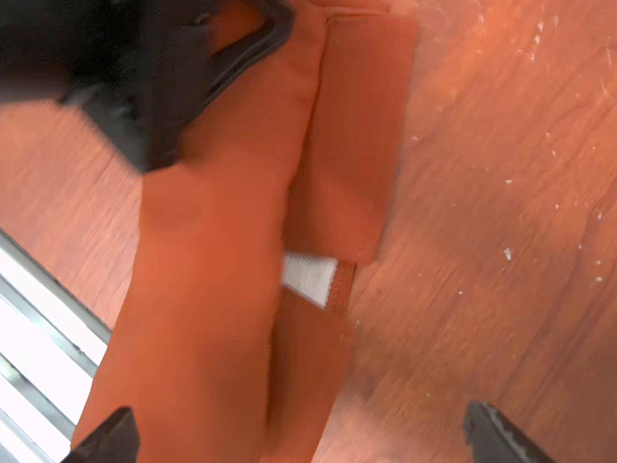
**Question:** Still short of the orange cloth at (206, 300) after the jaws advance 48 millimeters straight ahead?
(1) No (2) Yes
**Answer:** (2) Yes

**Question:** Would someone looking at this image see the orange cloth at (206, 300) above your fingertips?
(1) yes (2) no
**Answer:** (1) yes

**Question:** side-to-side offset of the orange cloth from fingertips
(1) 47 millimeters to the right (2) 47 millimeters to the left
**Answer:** (2) 47 millimeters to the left

